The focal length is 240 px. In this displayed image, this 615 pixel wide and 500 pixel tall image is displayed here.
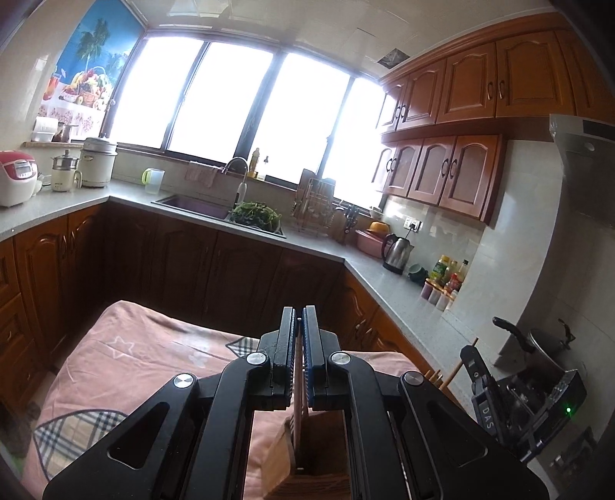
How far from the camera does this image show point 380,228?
168.6cm

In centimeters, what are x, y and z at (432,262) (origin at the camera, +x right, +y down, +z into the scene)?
(84.7, 6.1, 130.5)

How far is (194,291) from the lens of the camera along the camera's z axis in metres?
1.25

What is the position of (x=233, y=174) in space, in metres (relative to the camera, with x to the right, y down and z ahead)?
(-0.444, -0.547, 1.575)

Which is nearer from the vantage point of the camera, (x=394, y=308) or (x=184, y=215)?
(x=394, y=308)

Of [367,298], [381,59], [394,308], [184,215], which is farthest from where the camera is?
[381,59]

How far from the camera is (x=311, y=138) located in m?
1.80

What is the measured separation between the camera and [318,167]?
1.88 metres

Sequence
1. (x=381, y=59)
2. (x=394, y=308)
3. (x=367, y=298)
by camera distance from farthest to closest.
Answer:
(x=381, y=59) > (x=367, y=298) > (x=394, y=308)

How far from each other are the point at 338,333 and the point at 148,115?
85.62 inches

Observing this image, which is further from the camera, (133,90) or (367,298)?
(133,90)

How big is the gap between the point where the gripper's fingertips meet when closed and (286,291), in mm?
1216

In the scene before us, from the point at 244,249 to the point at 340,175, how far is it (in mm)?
1146

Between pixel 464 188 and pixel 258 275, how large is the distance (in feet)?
3.78

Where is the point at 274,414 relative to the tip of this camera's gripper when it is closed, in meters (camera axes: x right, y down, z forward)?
(-0.036, 0.237, 0.200)

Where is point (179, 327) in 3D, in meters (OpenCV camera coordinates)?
(-0.254, 0.164, 0.456)

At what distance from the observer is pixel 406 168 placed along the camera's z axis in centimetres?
135.3

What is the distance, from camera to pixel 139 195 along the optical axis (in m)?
1.17

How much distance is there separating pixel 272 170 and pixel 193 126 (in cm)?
77.3

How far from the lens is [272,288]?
1.31 metres

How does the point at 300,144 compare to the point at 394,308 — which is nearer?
the point at 394,308

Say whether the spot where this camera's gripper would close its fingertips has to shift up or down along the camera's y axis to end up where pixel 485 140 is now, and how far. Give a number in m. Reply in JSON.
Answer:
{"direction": "up", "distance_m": 0.543}

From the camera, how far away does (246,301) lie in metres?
1.32

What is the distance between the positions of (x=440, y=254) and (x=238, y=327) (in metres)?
1.31

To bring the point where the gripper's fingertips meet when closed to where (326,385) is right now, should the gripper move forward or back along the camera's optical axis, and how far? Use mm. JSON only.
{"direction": "back", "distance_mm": 62}

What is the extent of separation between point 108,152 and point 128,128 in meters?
0.74

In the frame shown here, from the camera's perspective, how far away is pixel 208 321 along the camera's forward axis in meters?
1.32
